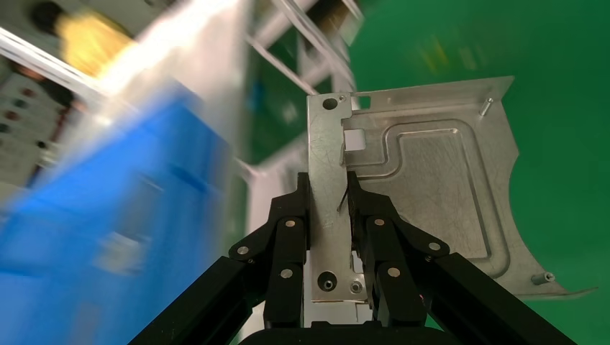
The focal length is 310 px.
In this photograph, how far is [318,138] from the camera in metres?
0.174

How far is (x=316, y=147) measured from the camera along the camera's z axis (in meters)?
0.171
